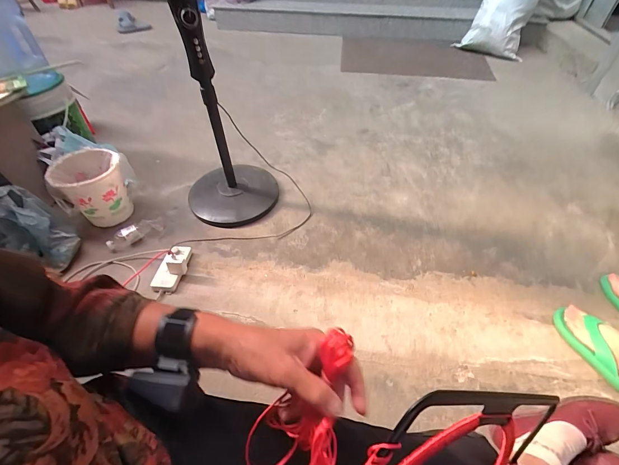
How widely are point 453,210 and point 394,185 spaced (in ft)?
0.946

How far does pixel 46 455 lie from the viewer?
0.580 feet

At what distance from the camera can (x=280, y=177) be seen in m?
1.501

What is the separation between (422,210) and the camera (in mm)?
1320

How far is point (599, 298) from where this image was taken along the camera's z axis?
1.002 m

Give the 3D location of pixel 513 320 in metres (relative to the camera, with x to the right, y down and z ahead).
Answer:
(0.615, 0.264, 0.939)

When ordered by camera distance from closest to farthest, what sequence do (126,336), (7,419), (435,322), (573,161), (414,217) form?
(7,419)
(126,336)
(435,322)
(414,217)
(573,161)

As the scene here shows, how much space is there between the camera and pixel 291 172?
150.5cm

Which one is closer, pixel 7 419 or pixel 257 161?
pixel 7 419

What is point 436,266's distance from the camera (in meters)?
1.102

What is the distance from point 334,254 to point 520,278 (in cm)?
63.6

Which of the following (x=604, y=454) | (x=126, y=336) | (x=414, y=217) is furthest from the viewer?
(x=414, y=217)

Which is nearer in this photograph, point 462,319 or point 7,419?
point 7,419

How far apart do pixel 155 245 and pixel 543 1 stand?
2.752 m

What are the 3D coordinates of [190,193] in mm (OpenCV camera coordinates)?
(-544, -177, 1421)

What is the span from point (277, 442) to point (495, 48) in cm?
268.8

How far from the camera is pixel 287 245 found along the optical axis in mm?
1182

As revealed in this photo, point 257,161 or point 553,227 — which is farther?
point 257,161

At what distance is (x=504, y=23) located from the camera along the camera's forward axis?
2.042 meters

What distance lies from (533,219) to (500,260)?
0.875ft

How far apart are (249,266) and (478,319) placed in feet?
2.479

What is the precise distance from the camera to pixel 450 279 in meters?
1.063

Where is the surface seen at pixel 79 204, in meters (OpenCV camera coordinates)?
(-0.836, -0.101, 1.131)
